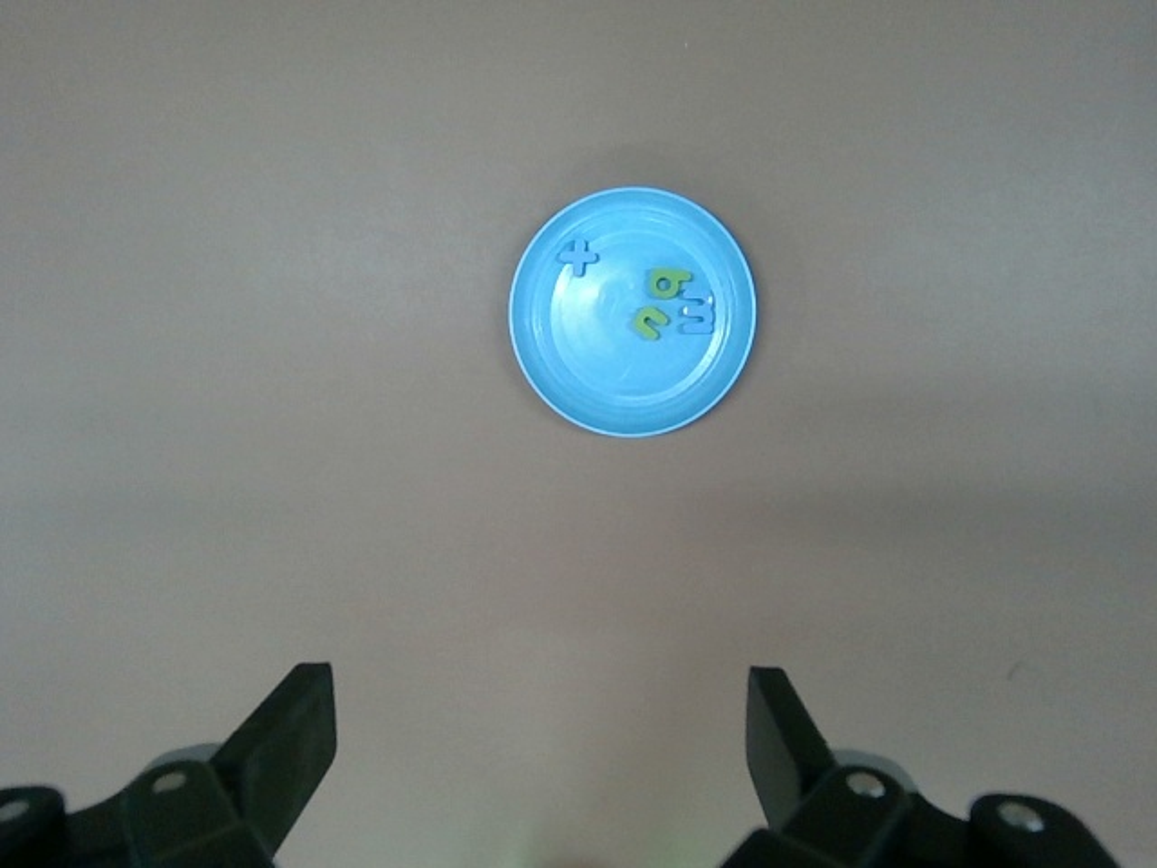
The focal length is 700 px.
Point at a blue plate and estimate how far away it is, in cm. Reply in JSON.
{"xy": [633, 293], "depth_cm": 58.1}
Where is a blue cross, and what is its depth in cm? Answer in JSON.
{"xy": [581, 257], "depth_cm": 57.7}
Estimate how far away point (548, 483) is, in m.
0.62
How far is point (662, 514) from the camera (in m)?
0.62
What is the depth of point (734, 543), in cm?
61.6
